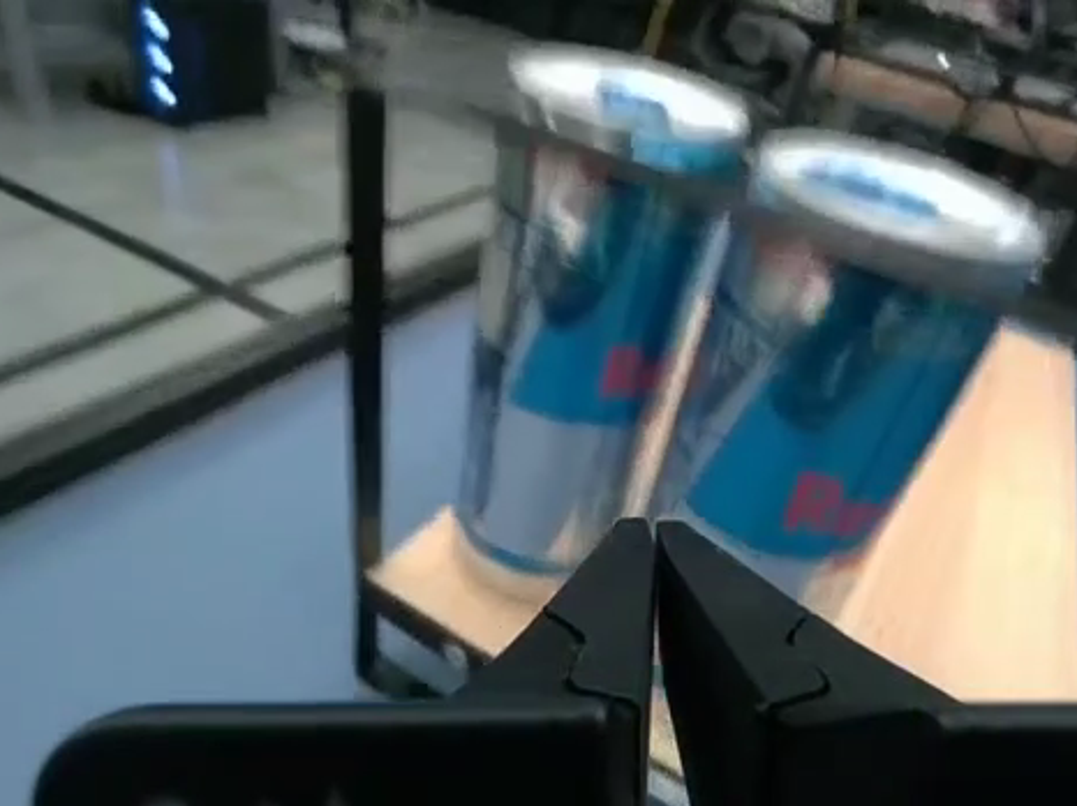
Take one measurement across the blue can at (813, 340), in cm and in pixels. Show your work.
True size ~ 5.4 cm
Opposite edges: (717, 282), (944, 419)
Size in pixels = sqrt((944 - 717)**2 + (419 - 282)**2) = 265 px
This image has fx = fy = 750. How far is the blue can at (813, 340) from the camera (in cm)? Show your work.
Distance = focal length * true size / size in pixels = 750 * 5.4 / 265 = 15.3 cm
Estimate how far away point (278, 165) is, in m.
2.693
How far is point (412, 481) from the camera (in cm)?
31.2
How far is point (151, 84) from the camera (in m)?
2.558
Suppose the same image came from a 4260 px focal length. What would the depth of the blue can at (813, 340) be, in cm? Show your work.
Distance = focal length * true size / size in pixels = 4260 * 5.4 / 265 = 86.8 cm
